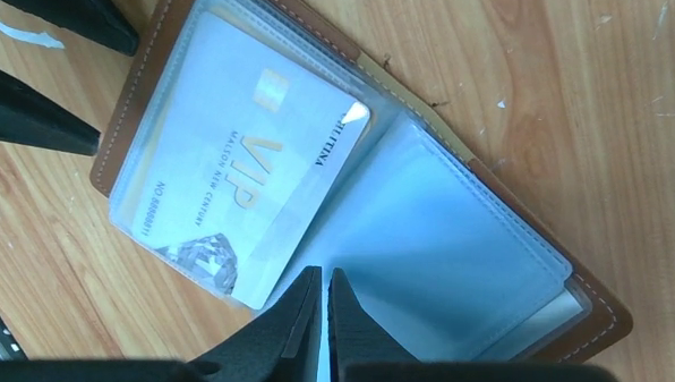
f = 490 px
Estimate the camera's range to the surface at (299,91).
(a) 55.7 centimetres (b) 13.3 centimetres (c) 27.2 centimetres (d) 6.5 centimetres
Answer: (b)
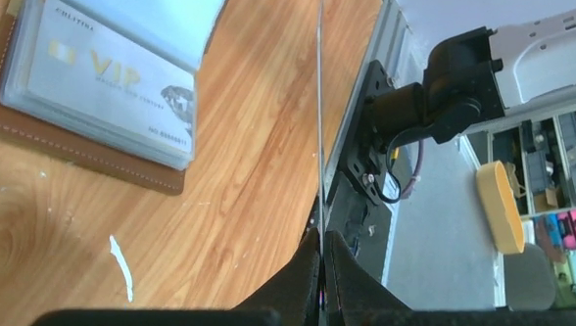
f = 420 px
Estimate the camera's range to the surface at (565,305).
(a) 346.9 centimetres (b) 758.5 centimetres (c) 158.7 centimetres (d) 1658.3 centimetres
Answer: (a)
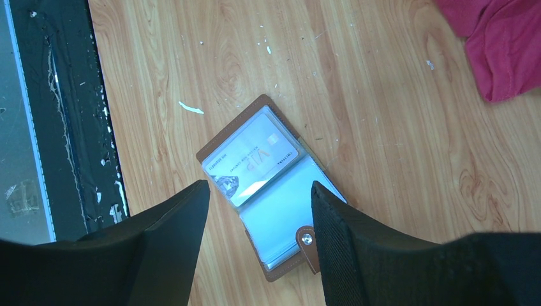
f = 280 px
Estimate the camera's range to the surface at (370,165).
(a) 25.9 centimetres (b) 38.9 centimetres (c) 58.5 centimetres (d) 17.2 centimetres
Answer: (a)
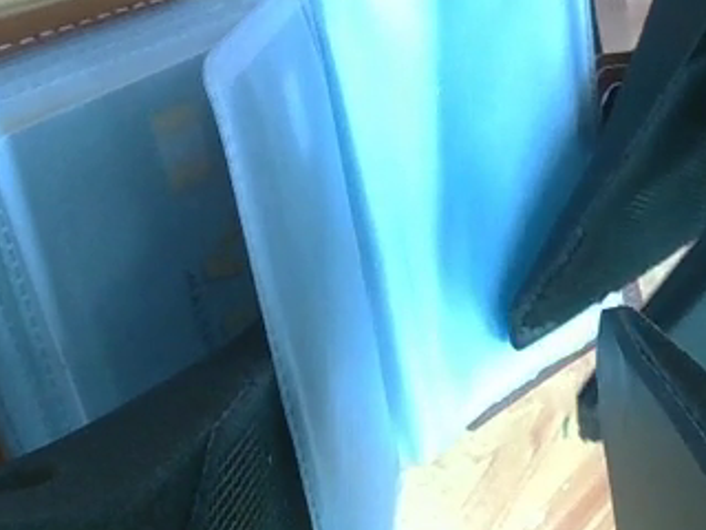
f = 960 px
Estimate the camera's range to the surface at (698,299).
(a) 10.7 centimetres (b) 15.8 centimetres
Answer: (b)
